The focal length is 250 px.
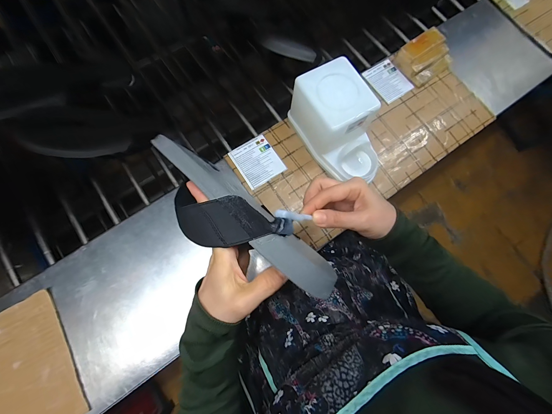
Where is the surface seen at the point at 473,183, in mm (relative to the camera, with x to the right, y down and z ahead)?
(1096, -133, 1388)

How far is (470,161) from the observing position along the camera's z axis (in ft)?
4.505

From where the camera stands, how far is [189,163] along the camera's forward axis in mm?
244

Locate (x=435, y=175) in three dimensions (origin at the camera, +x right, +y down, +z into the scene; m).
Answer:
(0.885, -0.173, 1.390)

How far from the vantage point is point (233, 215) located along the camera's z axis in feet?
0.754

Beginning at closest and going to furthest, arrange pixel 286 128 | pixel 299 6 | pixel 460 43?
pixel 286 128, pixel 460 43, pixel 299 6

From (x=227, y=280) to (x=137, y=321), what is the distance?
26.4 centimetres

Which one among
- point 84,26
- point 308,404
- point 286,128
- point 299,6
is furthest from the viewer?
point 84,26

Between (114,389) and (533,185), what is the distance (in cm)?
196.6

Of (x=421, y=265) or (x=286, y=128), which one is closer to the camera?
(x=421, y=265)

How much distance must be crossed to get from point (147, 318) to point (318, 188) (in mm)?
334

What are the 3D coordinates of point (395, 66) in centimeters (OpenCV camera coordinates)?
(25.0, -29.6, 52.5)

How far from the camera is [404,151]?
476 millimetres

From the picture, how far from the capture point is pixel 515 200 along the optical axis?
1.432 meters

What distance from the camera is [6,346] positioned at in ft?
1.201

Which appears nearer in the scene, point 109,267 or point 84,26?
point 109,267

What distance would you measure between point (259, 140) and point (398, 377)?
0.397 meters

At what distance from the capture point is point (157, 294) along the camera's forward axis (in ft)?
1.314

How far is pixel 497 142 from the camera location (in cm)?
133.4

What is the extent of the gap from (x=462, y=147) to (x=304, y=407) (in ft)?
5.148

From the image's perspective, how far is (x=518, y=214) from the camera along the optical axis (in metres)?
1.329

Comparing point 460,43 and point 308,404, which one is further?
point 460,43

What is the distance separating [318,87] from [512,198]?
1650 mm
